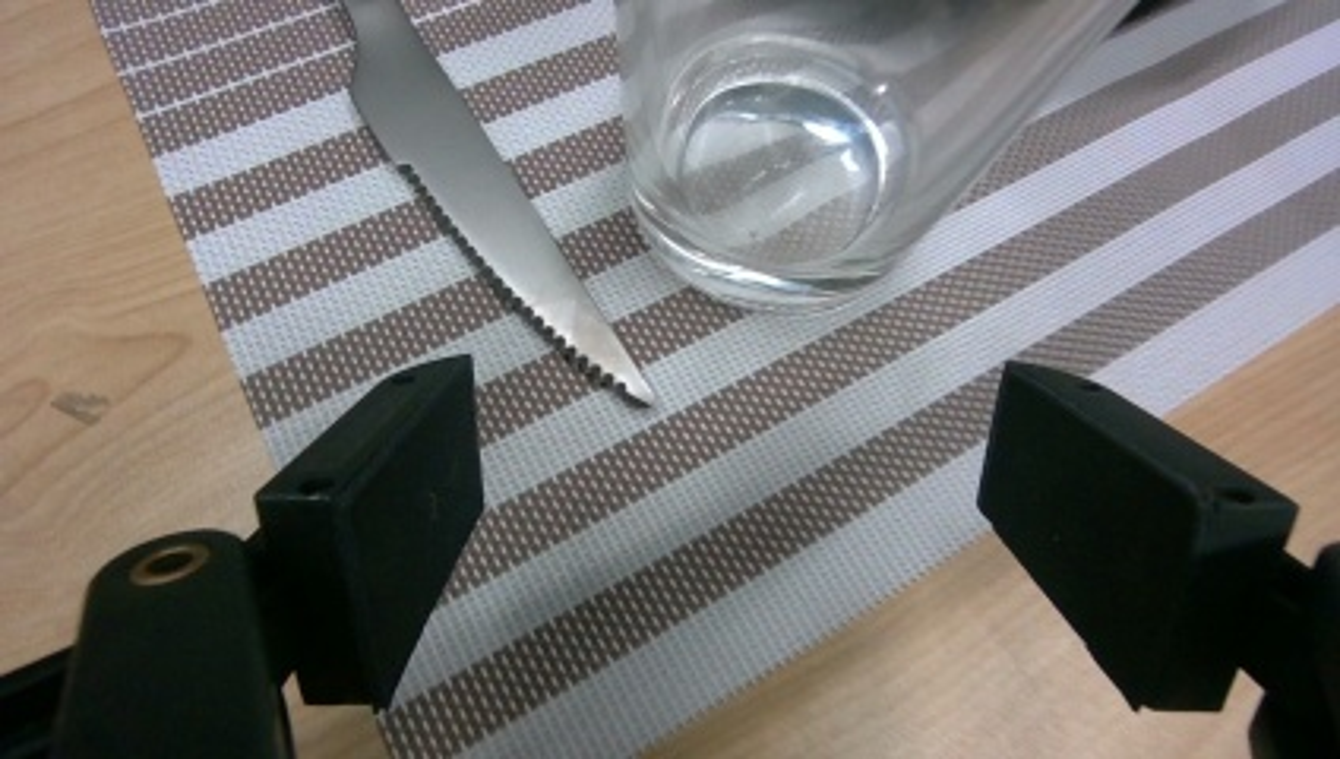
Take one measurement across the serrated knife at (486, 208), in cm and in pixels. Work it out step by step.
True size ≈ 1.8 cm
Edge pixels: (452, 232), (520, 186)
Size in the image = √((520 - 452)² + (232 - 186)²) = 82 px
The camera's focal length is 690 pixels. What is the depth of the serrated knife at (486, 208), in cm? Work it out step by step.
Depth = focal length × true size / size in the image = 690 × 1.8 / 82 = 15.1 cm
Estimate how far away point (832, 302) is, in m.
0.145
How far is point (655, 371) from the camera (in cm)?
13.8
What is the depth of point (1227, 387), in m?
0.145
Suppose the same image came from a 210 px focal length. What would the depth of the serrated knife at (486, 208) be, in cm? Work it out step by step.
Depth = focal length × true size / size in the image = 210 × 1.8 / 82 = 4.6 cm
